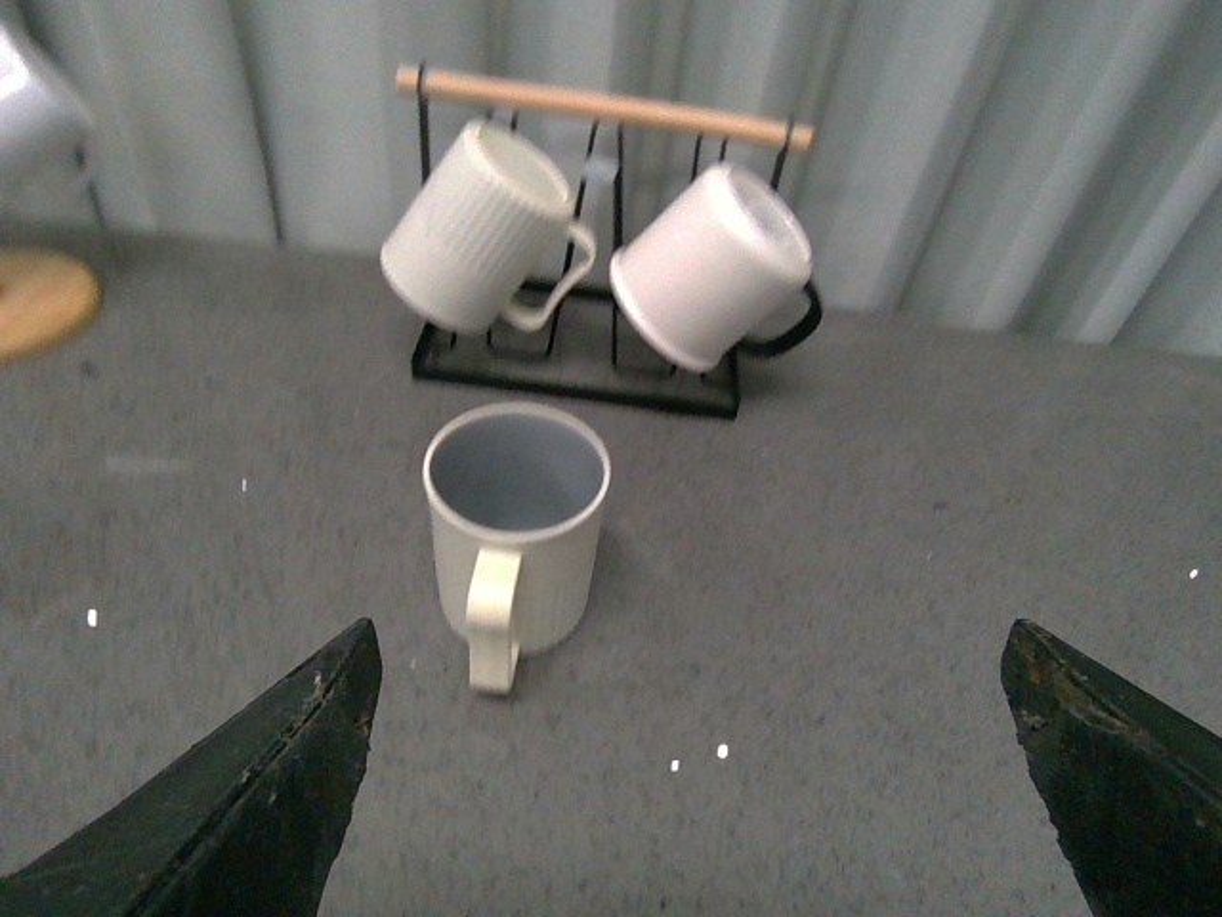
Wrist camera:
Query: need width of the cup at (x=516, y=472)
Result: 7.4 centimeters
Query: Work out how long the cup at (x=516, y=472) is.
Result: 12.0 centimeters
